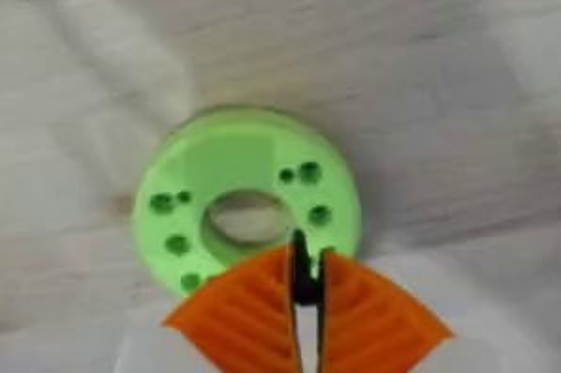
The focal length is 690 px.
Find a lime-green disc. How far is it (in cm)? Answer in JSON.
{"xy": [241, 149], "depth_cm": 25.1}
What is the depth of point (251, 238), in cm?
29.2
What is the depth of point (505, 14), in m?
0.25
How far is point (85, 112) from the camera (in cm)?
26.3
